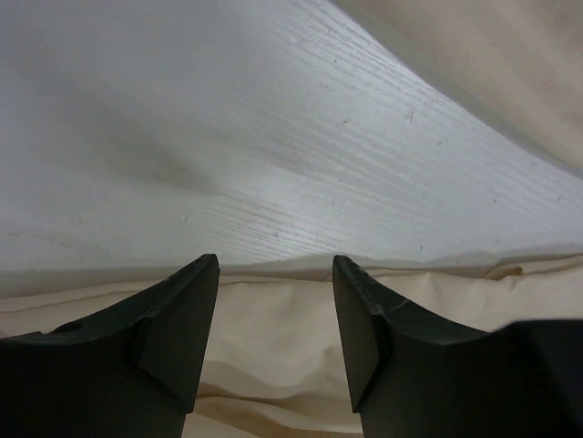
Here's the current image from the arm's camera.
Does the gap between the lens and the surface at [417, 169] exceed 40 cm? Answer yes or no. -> No.
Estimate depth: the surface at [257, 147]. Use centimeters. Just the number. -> 17.4
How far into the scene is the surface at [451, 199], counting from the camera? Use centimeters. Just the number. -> 20.4
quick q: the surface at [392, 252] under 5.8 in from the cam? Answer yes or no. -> No.
